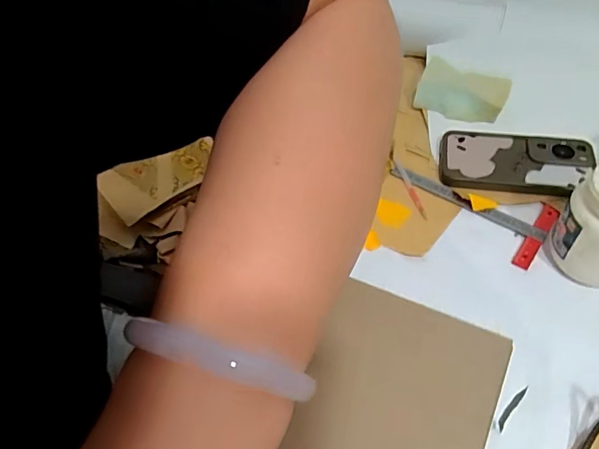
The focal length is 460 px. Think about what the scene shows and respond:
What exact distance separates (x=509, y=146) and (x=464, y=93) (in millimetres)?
84

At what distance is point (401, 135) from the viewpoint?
1.753ft

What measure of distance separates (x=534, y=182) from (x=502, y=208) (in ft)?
0.158

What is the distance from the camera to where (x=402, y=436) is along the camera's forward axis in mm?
224

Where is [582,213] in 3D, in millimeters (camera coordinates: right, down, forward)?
(229, -9, 355)

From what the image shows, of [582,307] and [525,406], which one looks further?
[582,307]

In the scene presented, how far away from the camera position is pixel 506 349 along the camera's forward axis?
24.6 centimetres

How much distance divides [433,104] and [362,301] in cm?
35.3

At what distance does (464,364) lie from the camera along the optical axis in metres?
0.242

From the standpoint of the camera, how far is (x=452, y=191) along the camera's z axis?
0.474 metres

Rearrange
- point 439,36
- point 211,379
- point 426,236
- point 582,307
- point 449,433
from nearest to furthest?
point 211,379, point 449,433, point 582,307, point 426,236, point 439,36

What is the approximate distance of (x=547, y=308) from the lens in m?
0.381

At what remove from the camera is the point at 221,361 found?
6.83 inches

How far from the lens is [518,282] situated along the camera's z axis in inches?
15.74

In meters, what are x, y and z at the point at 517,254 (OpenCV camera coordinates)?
(0.204, 0.028, 0.414)

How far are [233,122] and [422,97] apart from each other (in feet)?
1.225

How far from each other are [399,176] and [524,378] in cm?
24.0

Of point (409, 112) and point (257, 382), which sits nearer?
point (257, 382)

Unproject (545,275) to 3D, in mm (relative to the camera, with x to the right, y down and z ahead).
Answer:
(226, 46, 403)

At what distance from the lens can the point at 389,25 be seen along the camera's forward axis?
255 millimetres

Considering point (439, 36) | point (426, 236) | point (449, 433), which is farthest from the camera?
point (439, 36)

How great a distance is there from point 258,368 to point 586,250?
32.0 cm

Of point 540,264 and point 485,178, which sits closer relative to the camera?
point 540,264
